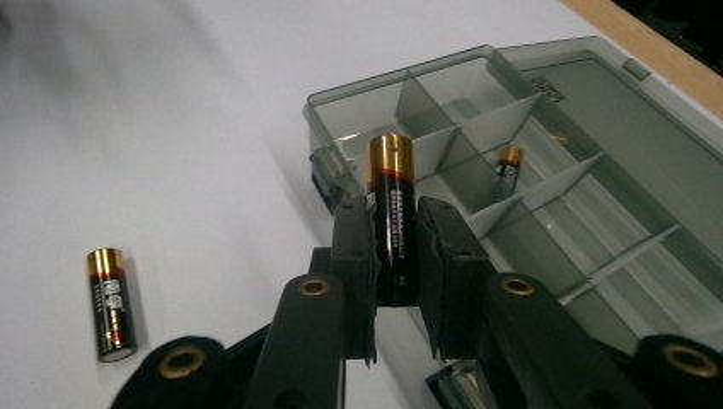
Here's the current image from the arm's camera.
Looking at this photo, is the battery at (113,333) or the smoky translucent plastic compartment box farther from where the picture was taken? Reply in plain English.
Comparing the smoky translucent plastic compartment box and the battery at (113,333), the more distant object is the smoky translucent plastic compartment box.

